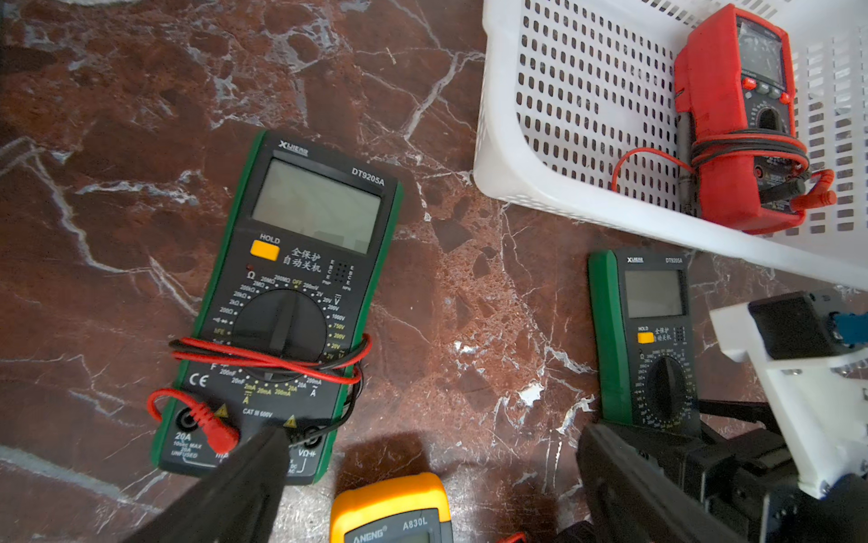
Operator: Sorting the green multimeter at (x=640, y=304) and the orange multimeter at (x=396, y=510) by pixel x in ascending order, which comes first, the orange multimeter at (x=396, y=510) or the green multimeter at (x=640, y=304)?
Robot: The orange multimeter.
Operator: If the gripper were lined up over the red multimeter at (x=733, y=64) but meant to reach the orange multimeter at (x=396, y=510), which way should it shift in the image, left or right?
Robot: Left.
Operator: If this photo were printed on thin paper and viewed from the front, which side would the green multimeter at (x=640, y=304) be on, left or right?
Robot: Right.
